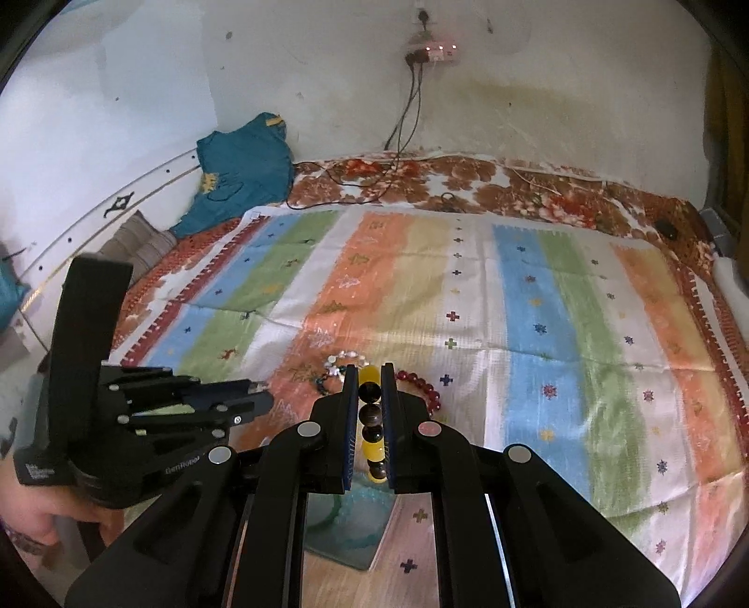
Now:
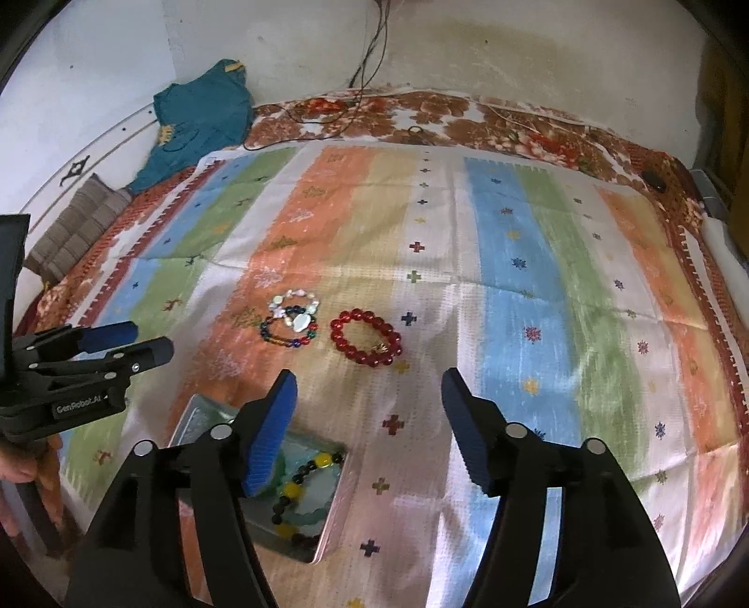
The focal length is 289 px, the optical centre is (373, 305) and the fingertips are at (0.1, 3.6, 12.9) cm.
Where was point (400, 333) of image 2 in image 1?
[439, 391]
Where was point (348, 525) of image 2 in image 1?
[391, 548]
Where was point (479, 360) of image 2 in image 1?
[504, 414]
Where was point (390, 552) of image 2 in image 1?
[426, 569]
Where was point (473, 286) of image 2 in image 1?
[501, 352]
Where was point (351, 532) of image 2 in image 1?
[393, 554]
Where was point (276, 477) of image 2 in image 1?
[334, 509]
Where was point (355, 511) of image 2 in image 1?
[397, 536]
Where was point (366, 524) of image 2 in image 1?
[406, 547]
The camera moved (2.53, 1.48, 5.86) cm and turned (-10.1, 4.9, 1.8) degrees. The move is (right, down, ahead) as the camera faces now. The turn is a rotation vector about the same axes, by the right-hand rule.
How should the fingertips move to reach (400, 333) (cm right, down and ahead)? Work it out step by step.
Same point in image 1: (439, 391)
Lens distortion: too large to triangulate
Depth ≈ 29.7 cm
Right of the camera = (x - centre x) × depth / focal length = (400 - 373) × 29.7 / 289 = 2.8 cm
Down from the camera = (y - centre y) × depth / focal length = (333 - 305) × 29.7 / 289 = 2.9 cm
Offset = (right, down, depth) - fingertips = (2.8, 2.9, 29.7) - (0.1, 3.6, 12.9) = (2.7, -0.7, 16.8) cm
Between the fingers? no
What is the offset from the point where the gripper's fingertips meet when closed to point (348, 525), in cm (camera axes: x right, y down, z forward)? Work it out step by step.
Same point in image 1: (391, 548)
Lens distortion: too large to triangulate
Depth ≈ 18.3 cm
Right of the camera ≈ -2.1 cm
Down from the camera ≈ 17.8 cm
Offset = (right, down, depth) - fingertips = (-2.1, 17.8, 18.3) - (0.1, 3.6, 12.9) = (-2.2, 14.2, 5.4) cm
Between the fingers? no
